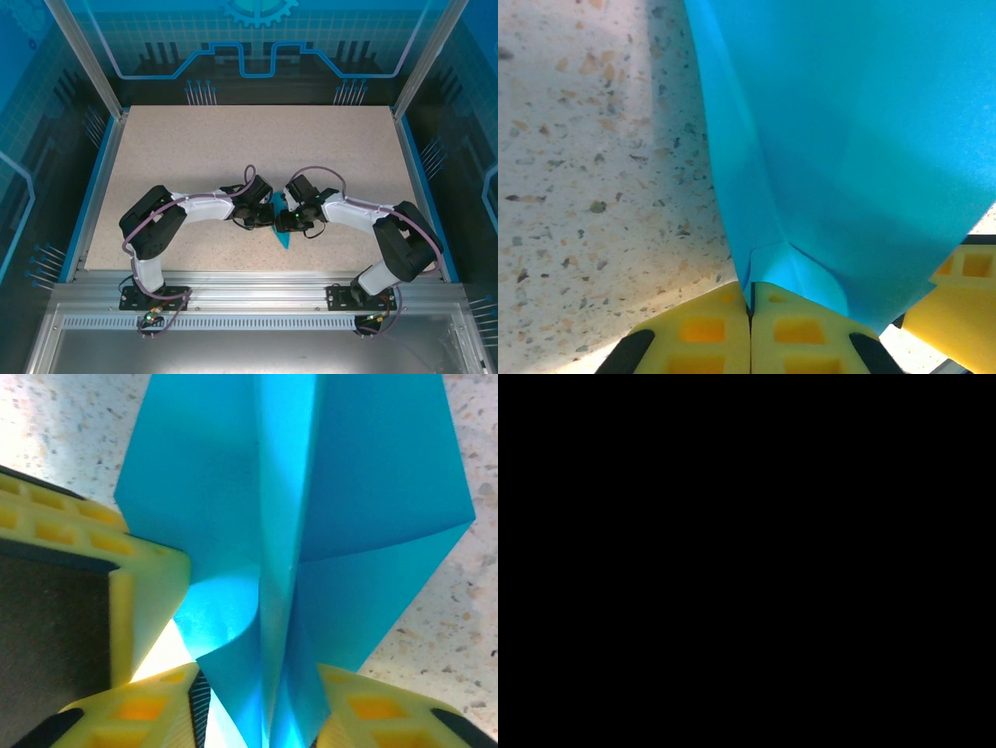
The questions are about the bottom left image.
Give the depth of the paper plane at x=366, y=491 relative to the camera. Measure in meters. Round it. Number only.
Answer:
0.08
Give the depth of the spot at pixel x=190, y=685 relative to the camera. Measure in meters. Round it. Number only.
Answer:
0.07
Give the depth of the spot at pixel x=251, y=712 relative to the camera. Measure in meters. Round it. Number only.
Answer:
0.10
Give the depth of the spot at pixel x=384, y=690 relative to the camera. Measure in meters. Round it. Number only.
Answer:
0.07
Give the depth of the spot at pixel x=211, y=562 relative to the camera. Measure in meters. Round it. Number only.
Answer:
0.10
Give the depth of the spot at pixel x=97, y=414 relative to the camera. Measure in meters. Round it. Number only.
Answer:
0.11
Estimate the true distance between the paper plane at x=366, y=491 and the spot at pixel x=97, y=414. Measure in meters. Round it. Number only.
Answer:
0.10
